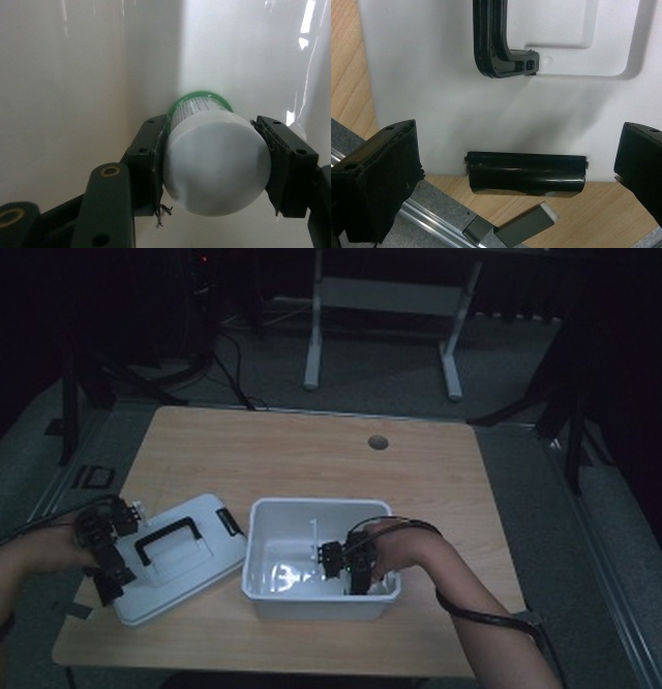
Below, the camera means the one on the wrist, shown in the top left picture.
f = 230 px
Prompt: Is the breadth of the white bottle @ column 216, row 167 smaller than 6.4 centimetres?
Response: yes

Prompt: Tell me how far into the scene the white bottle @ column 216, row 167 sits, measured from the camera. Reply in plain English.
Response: The depth of the white bottle @ column 216, row 167 is 7.9 centimetres.

